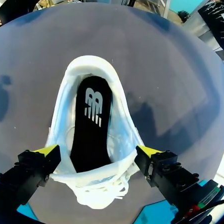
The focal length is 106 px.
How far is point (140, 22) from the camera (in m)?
0.214
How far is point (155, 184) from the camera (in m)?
0.056
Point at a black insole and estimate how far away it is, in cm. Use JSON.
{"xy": [89, 134], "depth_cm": 16.7}
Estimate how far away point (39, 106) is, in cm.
20.5
